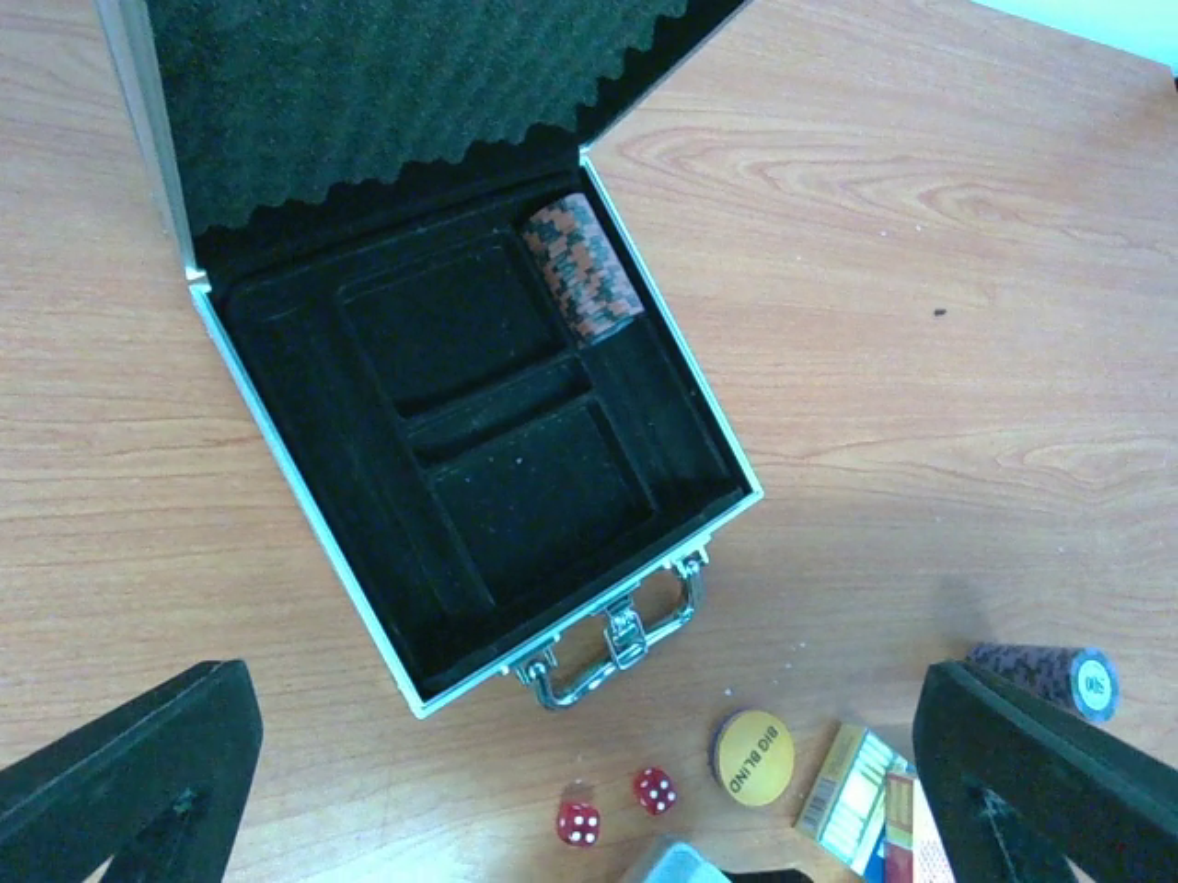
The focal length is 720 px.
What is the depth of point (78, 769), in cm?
6.4
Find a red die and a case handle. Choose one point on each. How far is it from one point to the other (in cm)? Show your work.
Red die: at (656, 795), depth ≈ 34.6 cm
Case handle: at (628, 639), depth ≈ 35.3 cm
Offset across the image ≈ 7.5 cm
Depth offset = 35.3 - 34.6 = 0.7 cm
Total distance = √(offset across the image² + depth offset²) = √(7.5² + 0.7²) = 7.5 cm
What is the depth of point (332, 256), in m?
0.313
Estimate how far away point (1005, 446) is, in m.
0.503
